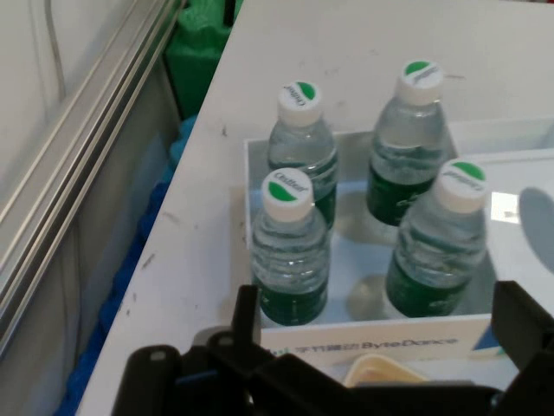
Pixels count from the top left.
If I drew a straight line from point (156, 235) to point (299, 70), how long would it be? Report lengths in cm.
28.6 cm.
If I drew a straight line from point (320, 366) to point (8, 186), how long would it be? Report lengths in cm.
40.8 cm.
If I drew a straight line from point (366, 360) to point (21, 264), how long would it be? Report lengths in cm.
36.0 cm.
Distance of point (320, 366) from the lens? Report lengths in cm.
44.5 cm.
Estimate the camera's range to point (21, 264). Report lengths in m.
0.542 m.
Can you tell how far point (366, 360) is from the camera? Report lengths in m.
0.427 m.
